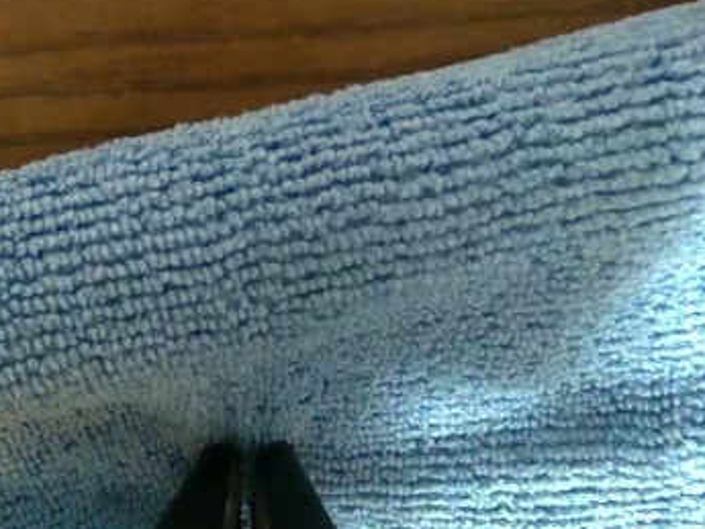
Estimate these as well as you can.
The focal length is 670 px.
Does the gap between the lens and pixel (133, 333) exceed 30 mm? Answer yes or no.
yes
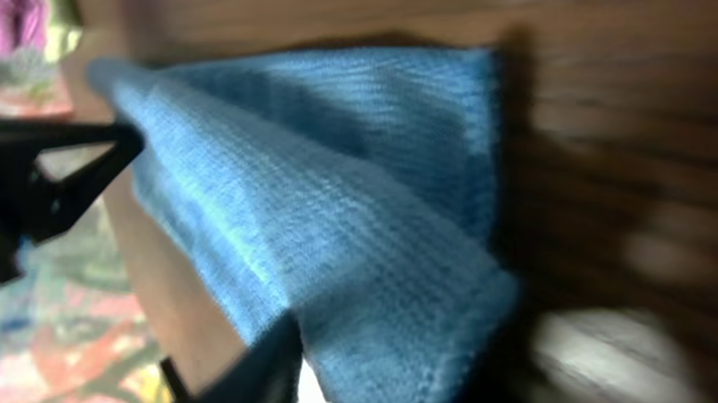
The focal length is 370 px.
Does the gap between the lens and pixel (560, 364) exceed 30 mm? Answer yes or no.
yes
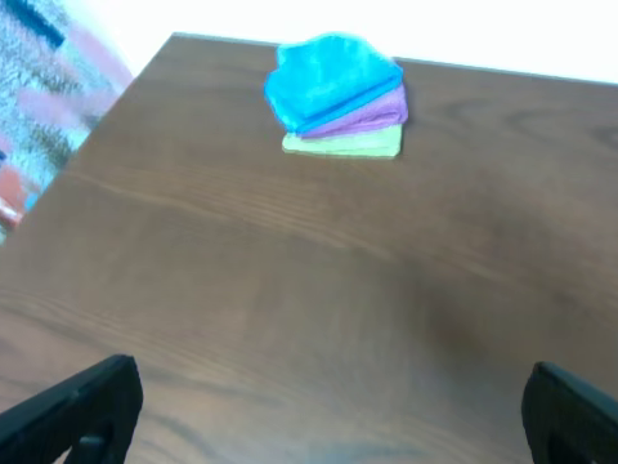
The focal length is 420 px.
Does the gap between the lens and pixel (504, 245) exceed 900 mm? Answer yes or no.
no
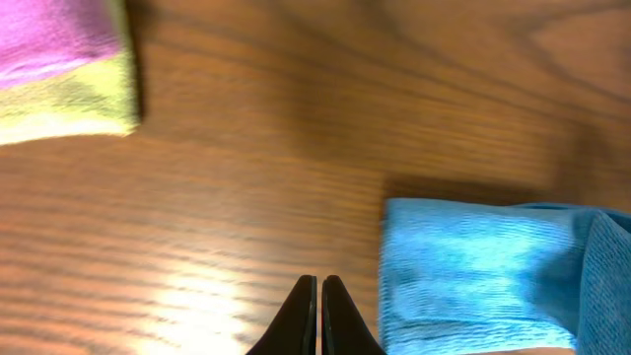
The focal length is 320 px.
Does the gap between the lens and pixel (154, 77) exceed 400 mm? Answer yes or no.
no
